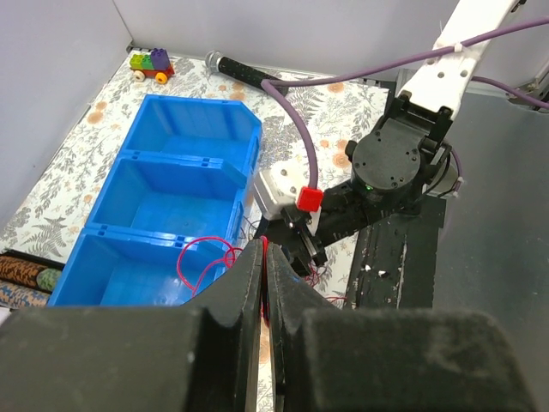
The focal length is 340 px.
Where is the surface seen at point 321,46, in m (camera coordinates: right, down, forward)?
(0.130, -0.395, 0.814)

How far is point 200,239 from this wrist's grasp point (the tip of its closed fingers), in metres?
0.391

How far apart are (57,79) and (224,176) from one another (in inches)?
19.47

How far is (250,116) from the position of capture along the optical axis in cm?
67.5

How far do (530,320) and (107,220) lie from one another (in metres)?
0.726

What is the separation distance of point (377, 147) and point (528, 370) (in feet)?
1.010

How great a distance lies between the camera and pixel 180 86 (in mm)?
854

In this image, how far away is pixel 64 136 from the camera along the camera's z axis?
0.805 m

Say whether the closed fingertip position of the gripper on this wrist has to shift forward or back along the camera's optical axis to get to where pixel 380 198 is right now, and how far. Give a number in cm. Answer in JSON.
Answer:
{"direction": "forward", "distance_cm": 17.2}

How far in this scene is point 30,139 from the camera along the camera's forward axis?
729mm

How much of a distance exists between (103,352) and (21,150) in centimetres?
86.6

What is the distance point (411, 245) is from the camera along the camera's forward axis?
61.0 centimetres

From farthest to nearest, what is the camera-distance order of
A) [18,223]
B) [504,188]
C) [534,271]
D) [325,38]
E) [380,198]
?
[325,38], [18,223], [504,188], [534,271], [380,198]

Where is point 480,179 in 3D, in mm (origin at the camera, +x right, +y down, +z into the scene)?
(423, -58, 661)

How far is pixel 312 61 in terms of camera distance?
85.6 centimetres

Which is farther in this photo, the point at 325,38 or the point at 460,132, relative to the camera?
the point at 325,38

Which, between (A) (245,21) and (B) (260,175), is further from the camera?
(A) (245,21)

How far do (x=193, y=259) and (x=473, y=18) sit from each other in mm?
487

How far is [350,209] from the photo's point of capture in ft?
1.184

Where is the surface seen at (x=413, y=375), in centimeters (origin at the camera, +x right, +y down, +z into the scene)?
(1.3, 1.5, 3.0)

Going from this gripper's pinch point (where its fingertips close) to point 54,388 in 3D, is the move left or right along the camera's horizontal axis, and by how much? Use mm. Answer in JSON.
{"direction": "left", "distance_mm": 17}

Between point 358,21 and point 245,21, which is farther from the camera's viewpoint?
point 245,21

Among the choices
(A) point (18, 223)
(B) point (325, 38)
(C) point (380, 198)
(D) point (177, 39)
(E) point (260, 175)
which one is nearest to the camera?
(E) point (260, 175)

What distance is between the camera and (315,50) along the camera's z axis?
82.5 centimetres

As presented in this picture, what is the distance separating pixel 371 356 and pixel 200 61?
97.2cm

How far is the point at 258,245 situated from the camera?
139 mm

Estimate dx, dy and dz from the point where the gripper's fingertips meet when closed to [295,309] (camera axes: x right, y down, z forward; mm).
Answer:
(8, 5, -73)
